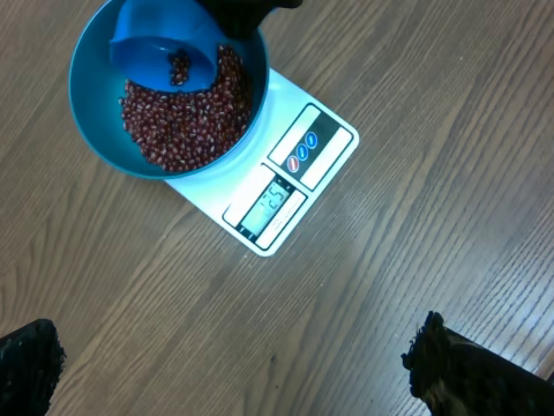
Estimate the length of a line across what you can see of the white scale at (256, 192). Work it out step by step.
True size ≈ 15.1 cm
Edges: (216, 222), (314, 100)
Size in pixels = √((314 - 216)² + (222 - 100)²) = 156 px
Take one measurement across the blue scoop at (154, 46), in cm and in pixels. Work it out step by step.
True size ≈ 8.0 cm
Edges: (110, 46), (216, 46)
Size in pixels = 216 - 110 = 106 px
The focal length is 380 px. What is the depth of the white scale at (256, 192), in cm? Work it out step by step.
Distance from the camera = focal length · true size / size in pixels = 380 · 15.1 / 156 = 36.8 cm
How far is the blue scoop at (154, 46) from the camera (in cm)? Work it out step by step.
Distance from the camera = focal length · true size / size in pixels = 380 · 8.0 / 106 = 28.7 cm
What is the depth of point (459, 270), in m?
0.349
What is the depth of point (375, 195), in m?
0.365
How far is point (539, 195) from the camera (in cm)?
34.3
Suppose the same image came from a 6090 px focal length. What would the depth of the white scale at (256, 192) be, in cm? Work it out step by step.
Distance from the camera = focal length · true size / size in pixels = 6090 · 15.1 / 156 = 589.5 cm
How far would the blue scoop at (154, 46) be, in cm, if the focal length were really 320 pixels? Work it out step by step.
Distance from the camera = focal length · true size / size in pixels = 320 · 8.0 / 106 = 24.2 cm
